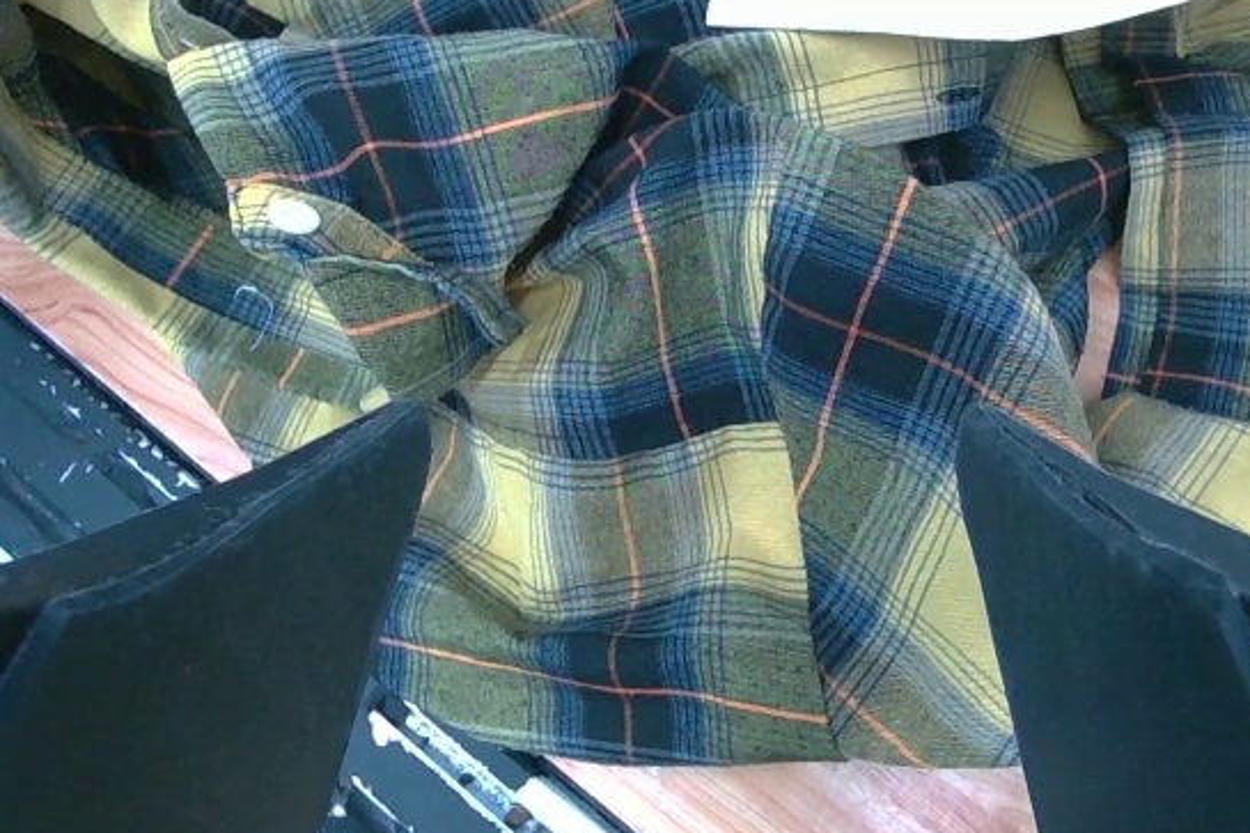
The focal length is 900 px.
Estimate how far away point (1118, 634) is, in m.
0.090
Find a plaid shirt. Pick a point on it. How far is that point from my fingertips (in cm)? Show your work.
Where the fingertips would meet: at (688, 428), depth ≈ 14.9 cm
Plaid shirt: at (700, 281), depth ≈ 27.0 cm
Ahead = object depth - fingertip depth = 27.0 - 14.9 = 12.1 cm
Right of the fingertips ≈ -0.1 cm
Down from the fingertips ≈ -2.8 cm
Straight-line distance = √(ahead² + right² + down²) = √(12.1² + (-0.1)² + (-2.8)²) = 12.4 cm
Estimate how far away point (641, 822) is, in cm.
29.5
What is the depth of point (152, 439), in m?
0.353
